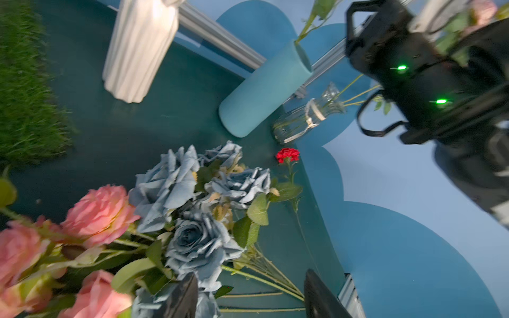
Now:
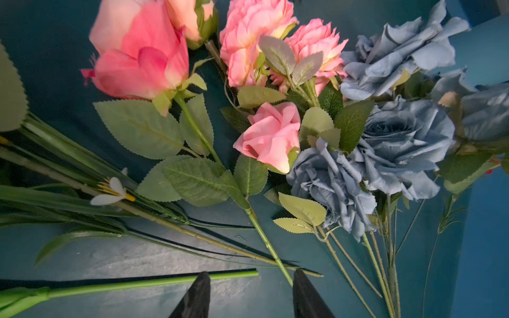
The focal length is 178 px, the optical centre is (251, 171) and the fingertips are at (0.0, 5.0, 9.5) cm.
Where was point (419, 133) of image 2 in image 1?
[208, 233]
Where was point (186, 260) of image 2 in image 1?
out of view
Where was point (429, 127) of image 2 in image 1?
[210, 228]
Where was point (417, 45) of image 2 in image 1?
[166, 192]
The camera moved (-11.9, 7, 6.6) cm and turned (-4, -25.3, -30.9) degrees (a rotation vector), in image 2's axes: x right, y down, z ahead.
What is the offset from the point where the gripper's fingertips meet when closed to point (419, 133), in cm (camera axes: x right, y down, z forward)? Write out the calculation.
Same point in image 1: (208, 233)
Lens distortion: small
Without the rotation = (208, 233) rotated by (4, 25.3, 30.9) degrees = (263, 209)
Parallax in x = 263 - 419 = -156 px
Pixels from centre = 263 - 251 = 12 px
Depth = (focal length × move right - pixels from centre × move ahead) / parallax = (178 × (-11.9) - 12 × 6.6) / (-156) = (-2118.2 - 79.2) / (-156) = -2197.4 / (-156) = 14.1 cm
Right of the camera = (x - centre x) × depth / focal length = (419 - 251) × 14.1 / 178 = 13.3 cm
Down from the camera = (y - centre y) × depth / focal length = (133 - 171) × 14.1 / 178 = -3.0 cm
Offset = (right, down, depth) - fingertips = (13.3, -3.0, 14.1) - (0.0, 5.0, 9.5) = (13.3, -8.0, 4.6) cm
Between the fingers? no
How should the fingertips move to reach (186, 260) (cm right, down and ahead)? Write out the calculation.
Same point in image 1: out of view, so can't triangulate
Estimated depth ≈ 16.7 cm
Right of the camera ≈ -6.0 cm
Down from the camera ≈ 7.7 cm
Offset = (right, down, depth) - fingertips = (-6.0, 7.7, 16.7) - (0.0, 5.0, 9.5) = (-6.0, 2.7, 7.2) cm
Between the fingers? no
